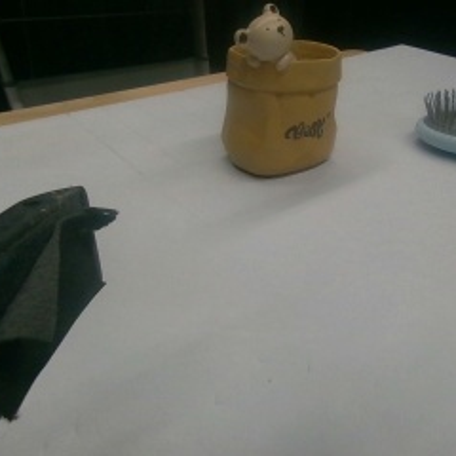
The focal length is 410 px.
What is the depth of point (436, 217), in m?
0.336
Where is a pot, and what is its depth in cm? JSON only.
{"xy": [284, 105], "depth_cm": 34.8}
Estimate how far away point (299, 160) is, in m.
0.380
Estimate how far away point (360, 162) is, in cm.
41.1
